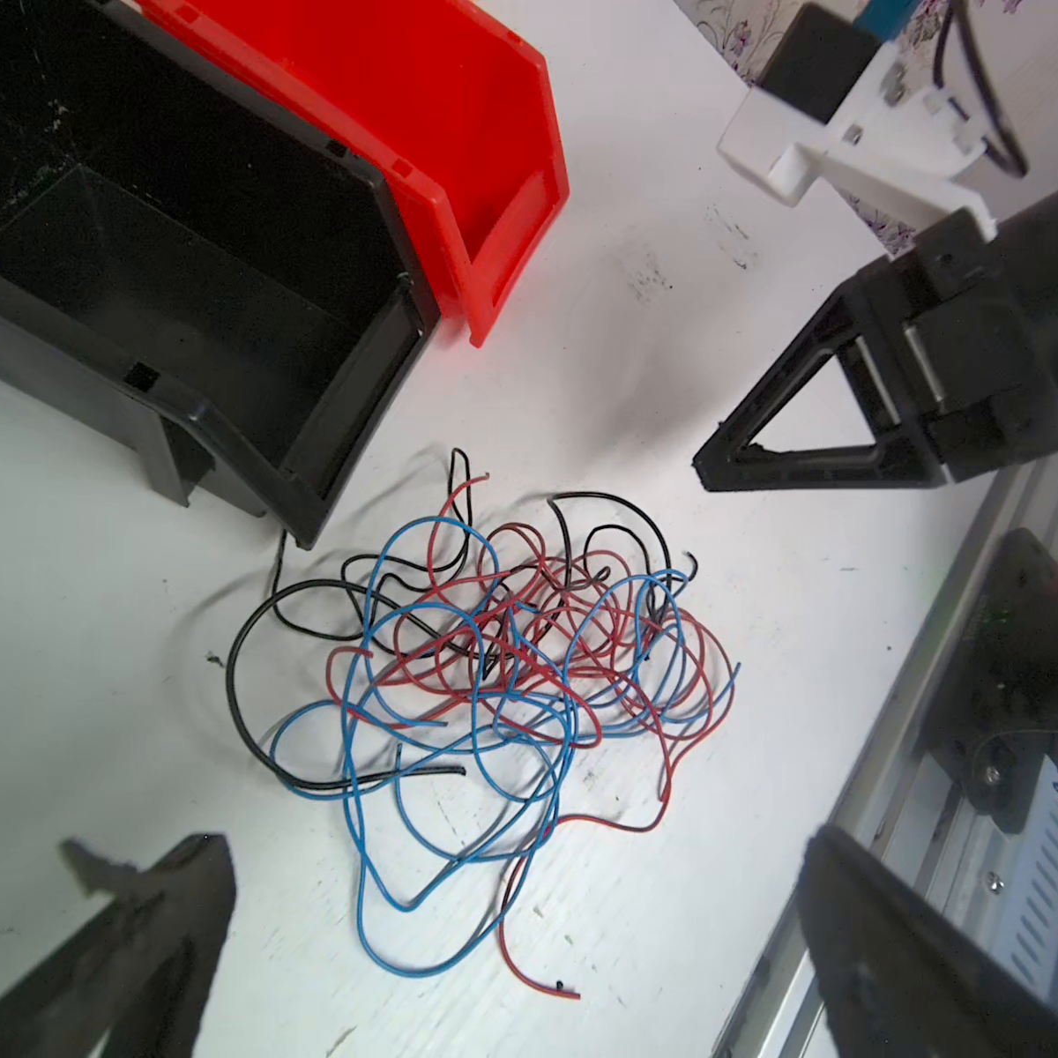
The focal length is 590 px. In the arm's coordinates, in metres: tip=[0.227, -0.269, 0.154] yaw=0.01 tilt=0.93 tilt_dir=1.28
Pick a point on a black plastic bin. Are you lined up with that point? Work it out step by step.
Black plastic bin: pixel (90, 226)
Spot straight below the gripper: (375, 824)
Gap right in the picture ~ -0.140 m
Gap up in the picture ~ 0.217 m
Picture right, in the arm's axes = (cos(yaw), sin(yaw)) = (cos(0.01), sin(0.01)) = (1.000, 0.010)
Picture up, in the arm's axes = (-sin(yaw), cos(yaw)) = (-0.010, 1.000)
Move = gap right * picture right + gap up * picture up = -0.140 * (1.000, 0.010) + 0.217 * (-0.010, 1.000) = (-0.142, 0.216) m
New position = tip + move = (0.227, -0.269) + (-0.142, 0.216) = (0.085, -0.053) m
Distance to move = sqrt((-0.142)**2 + 0.216**2) = 0.258 m
Lined up (within 0.02 m)? 0.258 >= 0.02, so no
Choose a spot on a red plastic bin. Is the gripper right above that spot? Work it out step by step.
Red plastic bin: pixel (413, 78)
Spot straight below the gripper: (375, 824)
Gap right in the picture ~ -0.017 m, after correcting for the viewing angle (in raw pixels, the point is right of the landing spot)
Gap up in the picture ~ 0.324 m
Picture right, in the arm's axes = (cos(yaw), sin(yaw)) = (cos(0.01), sin(0.01)) = (1.000, 0.010)
Picture up, in the arm's axes = (-sin(yaw), cos(yaw)) = (-0.010, 1.000)
Move = gap right * picture right + gap up * picture up = -0.017 * (1.000, 0.010) + 0.324 * (-0.010, 1.000) = (-0.020, 0.324) m
New position = tip + move = (0.227, -0.269) + (-0.020, 0.324) = (0.207, 0.055) m
Distance to move = sqrt((-0.020)**2 + 0.324**2) = 0.325 m
Lined up (within 0.02 m)? 0.325 >= 0.02, so no
